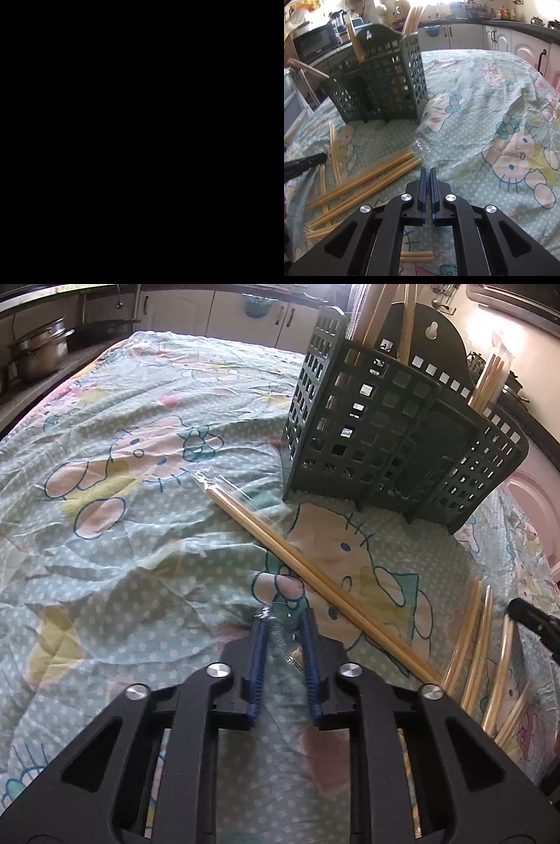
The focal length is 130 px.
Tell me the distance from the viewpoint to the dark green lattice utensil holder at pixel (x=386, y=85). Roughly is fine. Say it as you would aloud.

one hundred fifty-seven millimetres

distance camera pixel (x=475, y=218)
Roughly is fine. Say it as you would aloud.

sixty-two millimetres

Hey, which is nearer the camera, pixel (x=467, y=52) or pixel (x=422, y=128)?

pixel (x=422, y=128)

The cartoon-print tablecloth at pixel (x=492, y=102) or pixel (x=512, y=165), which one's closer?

pixel (x=512, y=165)

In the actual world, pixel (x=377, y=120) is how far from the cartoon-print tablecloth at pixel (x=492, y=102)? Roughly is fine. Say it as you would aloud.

one hundred ninety-eight millimetres

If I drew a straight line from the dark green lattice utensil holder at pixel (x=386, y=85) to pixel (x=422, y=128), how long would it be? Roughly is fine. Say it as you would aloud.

seventy-seven millimetres

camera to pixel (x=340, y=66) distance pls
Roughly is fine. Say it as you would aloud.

two hundred millimetres

